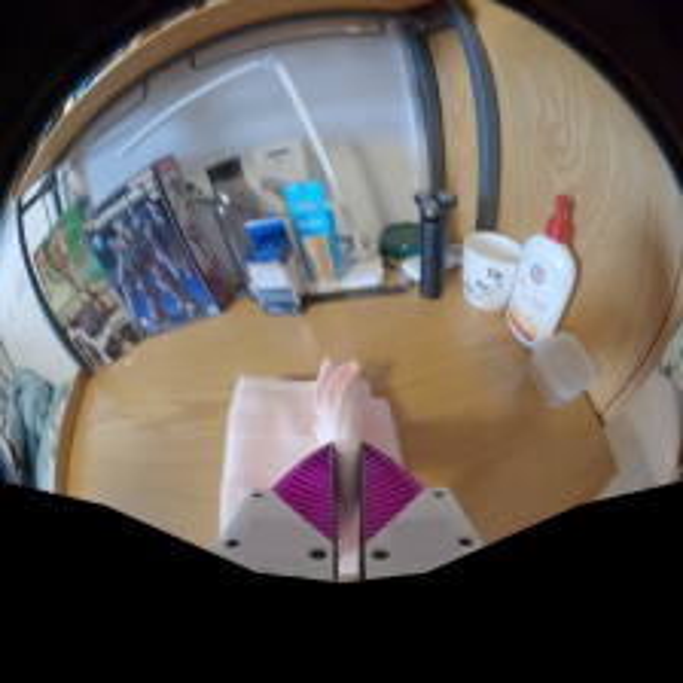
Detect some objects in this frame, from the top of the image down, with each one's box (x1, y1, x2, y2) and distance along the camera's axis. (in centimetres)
1. white desk lamp: [116, 55, 384, 293], 44.2 cm
2. robot model kit box: [152, 156, 229, 308], 28.9 cm
3. robot model kit box: [85, 168, 220, 335], 29.8 cm
4. light blue box: [284, 180, 342, 281], 33.2 cm
5. white lotion pump bottle: [506, 195, 576, 348], 22.2 cm
6. dark green round container: [381, 223, 421, 259], 46.0 cm
7. white mug: [460, 232, 521, 311], 30.1 cm
8. clear plastic container: [531, 332, 598, 409], 22.1 cm

